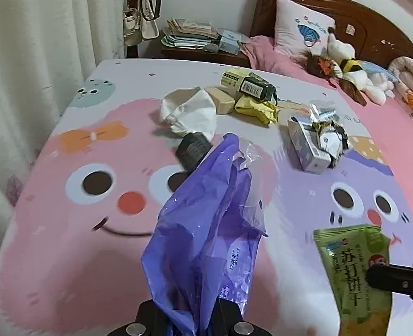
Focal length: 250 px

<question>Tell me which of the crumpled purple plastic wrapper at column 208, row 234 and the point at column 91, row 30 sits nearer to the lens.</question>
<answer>The crumpled purple plastic wrapper at column 208, row 234.</answer>
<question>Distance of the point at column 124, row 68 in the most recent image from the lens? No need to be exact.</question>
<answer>Roughly 54 cm.</answer>
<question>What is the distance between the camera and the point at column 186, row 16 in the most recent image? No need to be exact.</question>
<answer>Roughly 136 cm.</answer>
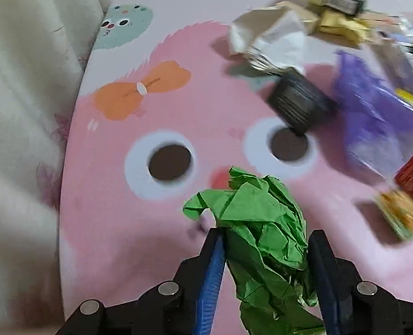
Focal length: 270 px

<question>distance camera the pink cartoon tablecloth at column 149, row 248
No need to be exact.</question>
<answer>Roughly 20 cm.</answer>
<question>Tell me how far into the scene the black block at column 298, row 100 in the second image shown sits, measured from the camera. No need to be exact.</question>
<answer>Roughly 23 cm.</answer>
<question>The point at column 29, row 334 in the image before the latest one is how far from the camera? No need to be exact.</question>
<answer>Roughly 15 cm.</answer>
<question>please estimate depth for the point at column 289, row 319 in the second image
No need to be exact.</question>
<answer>Roughly 9 cm.</answer>
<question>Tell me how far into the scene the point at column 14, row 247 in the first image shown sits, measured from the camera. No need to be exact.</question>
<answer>Roughly 21 cm.</answer>
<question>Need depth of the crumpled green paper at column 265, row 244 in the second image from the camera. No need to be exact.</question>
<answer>Roughly 10 cm.</answer>
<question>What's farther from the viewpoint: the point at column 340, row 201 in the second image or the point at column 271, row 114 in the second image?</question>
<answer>The point at column 271, row 114 in the second image.</answer>
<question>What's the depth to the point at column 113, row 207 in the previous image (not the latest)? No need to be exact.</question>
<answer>Roughly 27 cm.</answer>
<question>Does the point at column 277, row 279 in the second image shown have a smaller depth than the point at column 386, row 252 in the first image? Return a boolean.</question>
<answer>True</answer>
